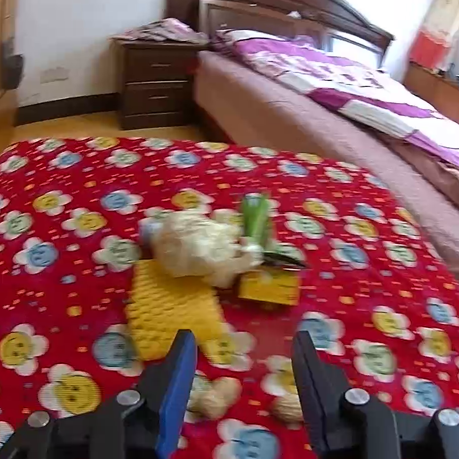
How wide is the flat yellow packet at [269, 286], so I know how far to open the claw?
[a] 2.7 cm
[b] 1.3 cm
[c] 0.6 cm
a
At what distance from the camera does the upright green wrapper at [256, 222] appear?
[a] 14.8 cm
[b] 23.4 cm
b
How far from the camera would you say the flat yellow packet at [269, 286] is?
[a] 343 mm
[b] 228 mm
b
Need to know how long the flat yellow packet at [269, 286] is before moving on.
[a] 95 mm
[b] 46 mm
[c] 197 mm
b
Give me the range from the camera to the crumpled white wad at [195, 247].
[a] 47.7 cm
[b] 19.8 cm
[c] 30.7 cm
b
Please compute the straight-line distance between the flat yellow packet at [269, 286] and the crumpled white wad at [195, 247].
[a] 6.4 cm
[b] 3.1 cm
a
